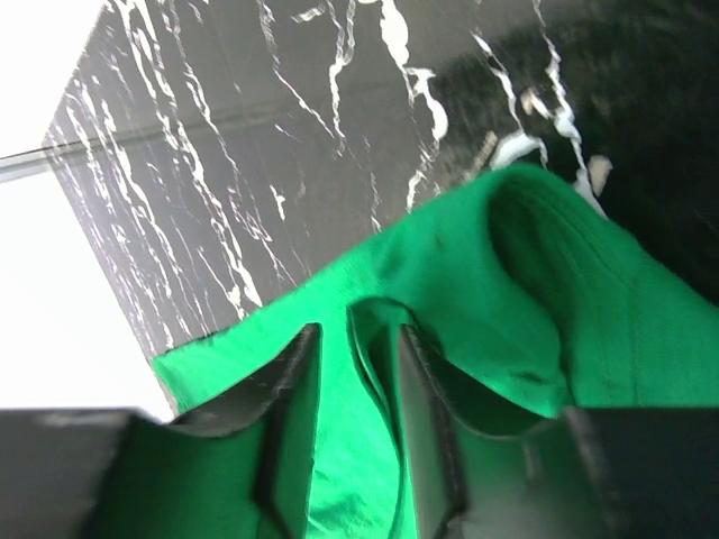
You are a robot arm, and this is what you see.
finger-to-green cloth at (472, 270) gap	4.9 cm
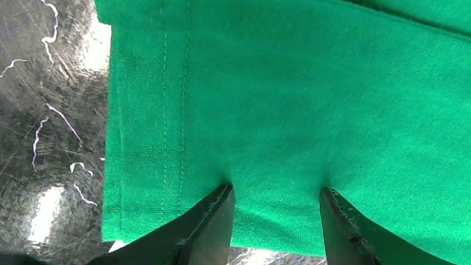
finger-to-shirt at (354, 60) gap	6.3 cm
